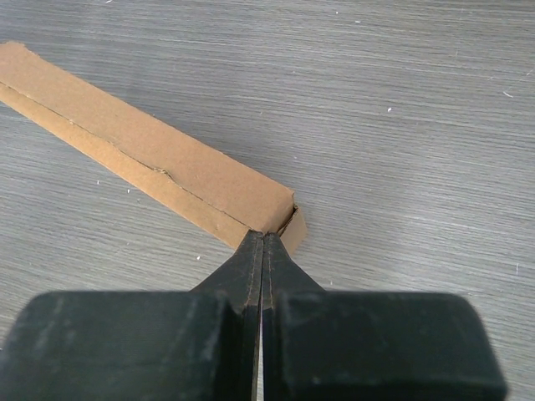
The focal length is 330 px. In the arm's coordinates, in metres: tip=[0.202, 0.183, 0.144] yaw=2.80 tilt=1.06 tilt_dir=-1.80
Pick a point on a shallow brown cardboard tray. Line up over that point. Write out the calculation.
Shallow brown cardboard tray: pixel (220, 194)
Going straight down, the gripper lands at: (294, 248)
Error right in the image ≈ -0.017 m
Error up in the image ≈ 0.019 m
Image right, in the arm's axes = (cos(yaw), sin(yaw)) = (cos(2.80), sin(2.80)) = (-0.942, 0.335)
Image up, in the arm's axes = (-sin(yaw), cos(yaw)) = (-0.335, -0.942)
Move = error right · image right + error up · image up = -0.017 · (-0.942, 0.335) + 0.019 · (-0.335, -0.942) = (0.010, -0.024) m
Goal = tip + move = (0.202, 0.183) + (0.010, -0.024) = (0.212, 0.159) m
Length of the move = √(0.010² + (-0.024)²) = 0.026 m
Lined up already (within 0.02 m)? 0.026 ≥ 0.02, so no
